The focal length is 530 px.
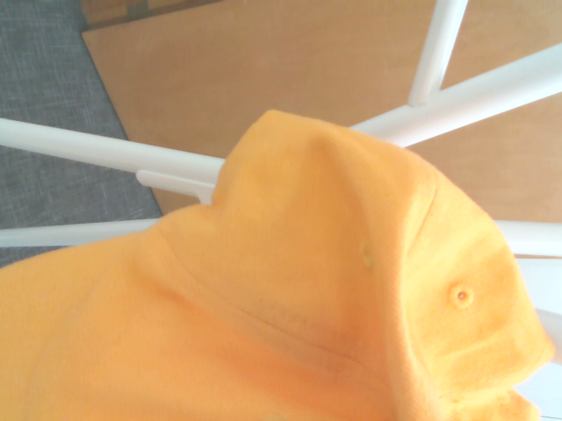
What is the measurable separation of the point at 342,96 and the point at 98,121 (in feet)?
2.730

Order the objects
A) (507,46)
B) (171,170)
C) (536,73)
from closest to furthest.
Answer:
(536,73) < (171,170) < (507,46)

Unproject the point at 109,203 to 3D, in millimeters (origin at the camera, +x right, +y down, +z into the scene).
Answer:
(-592, -5, 1834)

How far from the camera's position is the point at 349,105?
60.97 inches

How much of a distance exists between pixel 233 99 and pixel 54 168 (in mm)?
589

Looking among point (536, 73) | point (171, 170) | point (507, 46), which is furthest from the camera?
point (507, 46)

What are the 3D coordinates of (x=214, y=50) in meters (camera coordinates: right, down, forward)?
(-0.205, -0.473, 1.626)

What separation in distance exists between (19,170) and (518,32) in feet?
4.575

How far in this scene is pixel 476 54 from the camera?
1.382 meters

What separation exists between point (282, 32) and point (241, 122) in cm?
31.7

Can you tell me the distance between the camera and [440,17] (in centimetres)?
23.1

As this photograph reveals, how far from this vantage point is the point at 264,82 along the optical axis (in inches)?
63.36

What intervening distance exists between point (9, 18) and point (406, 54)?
1.104 metres

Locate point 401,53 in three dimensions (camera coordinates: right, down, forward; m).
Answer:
(0.320, -0.410, 1.436)

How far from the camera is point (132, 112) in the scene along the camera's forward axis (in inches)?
72.40

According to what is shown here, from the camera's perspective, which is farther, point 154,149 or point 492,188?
point 492,188

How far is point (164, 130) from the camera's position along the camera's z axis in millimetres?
1820

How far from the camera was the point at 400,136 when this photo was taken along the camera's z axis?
0.834ft

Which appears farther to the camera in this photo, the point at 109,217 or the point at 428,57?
the point at 109,217

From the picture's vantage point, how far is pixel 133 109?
183.0cm

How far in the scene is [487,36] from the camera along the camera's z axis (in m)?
1.355

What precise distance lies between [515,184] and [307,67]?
689 millimetres

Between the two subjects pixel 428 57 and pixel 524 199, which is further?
pixel 524 199
